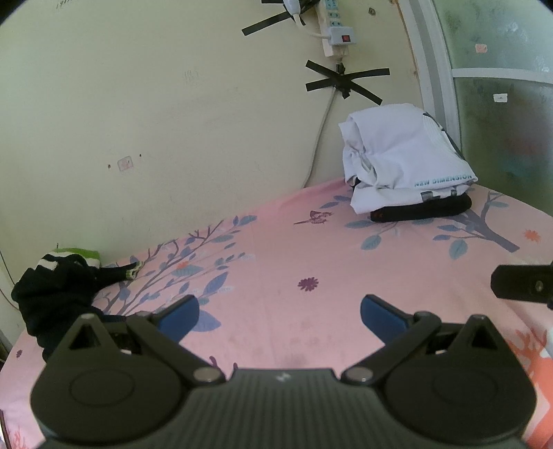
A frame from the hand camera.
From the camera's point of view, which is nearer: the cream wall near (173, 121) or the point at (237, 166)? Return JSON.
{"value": "cream wall near (173, 121)"}
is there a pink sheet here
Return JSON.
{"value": true}
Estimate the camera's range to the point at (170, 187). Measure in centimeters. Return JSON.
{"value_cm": 49.7}
